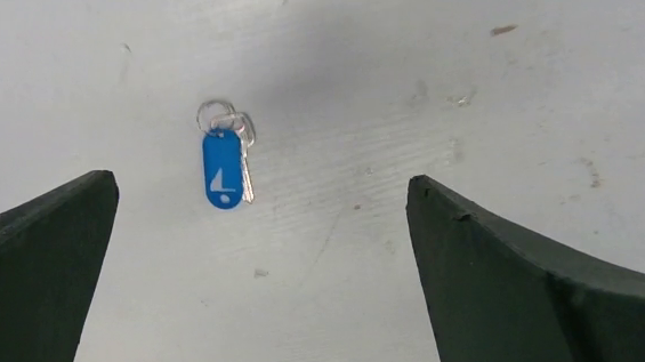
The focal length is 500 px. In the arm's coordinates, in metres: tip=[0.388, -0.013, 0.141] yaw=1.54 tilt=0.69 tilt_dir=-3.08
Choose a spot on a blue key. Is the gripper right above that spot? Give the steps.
Blue key: pixel (220, 143)
Spot straight below the gripper: (288, 112)
Gap right in the image ≈ -0.037 m
Gap up in the image ≈ -0.017 m
Image right, in the arm's axes = (cos(yaw), sin(yaw)) = (cos(1.54), sin(1.54)) = (0.031, 1.000)
Image up, in the arm's axes = (-sin(yaw), cos(yaw)) = (-1.000, 0.031)
Move = gap right * image right + gap up * image up = -0.037 * (0.031, 1.000) + (-0.017) * (-1.000, 0.031) = (0.016, -0.038) m
Target = tip + move = (0.388, -0.013) + (0.016, -0.038) = (0.404, -0.051) m
Length of the move = sqrt(0.016^2 + (-0.038)^2) = 0.041 m
Lined up (within 0.02 m)? 0.041 >= 0.02, so no
